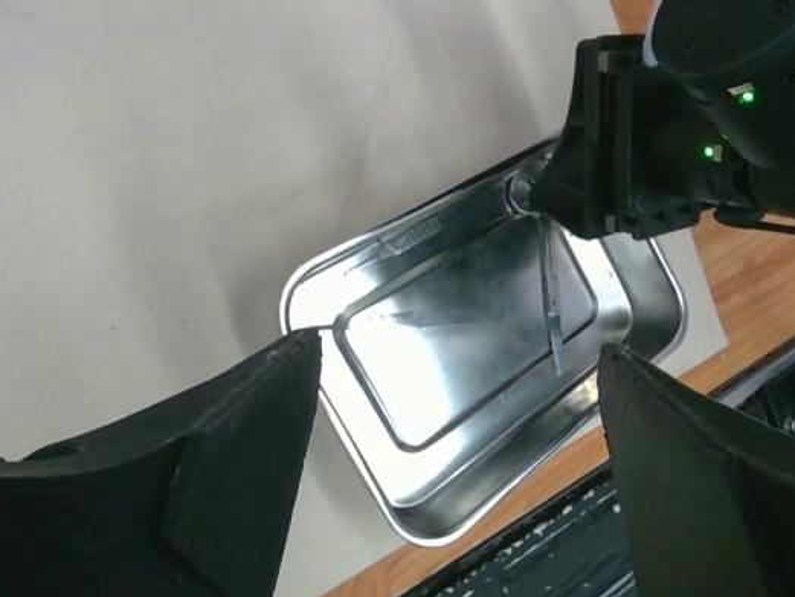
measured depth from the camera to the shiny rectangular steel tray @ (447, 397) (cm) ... 35.7
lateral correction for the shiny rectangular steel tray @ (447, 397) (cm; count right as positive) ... -0.8
